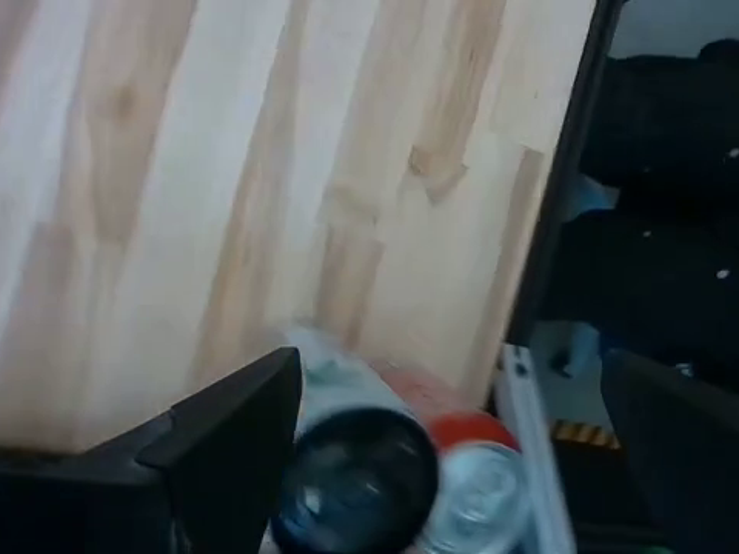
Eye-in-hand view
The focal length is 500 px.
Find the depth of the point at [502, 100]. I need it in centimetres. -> around 31.7cm
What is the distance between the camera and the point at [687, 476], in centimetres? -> around 7.5cm
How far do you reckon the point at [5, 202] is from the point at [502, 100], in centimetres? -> around 28.1cm
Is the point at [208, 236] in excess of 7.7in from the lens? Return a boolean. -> true
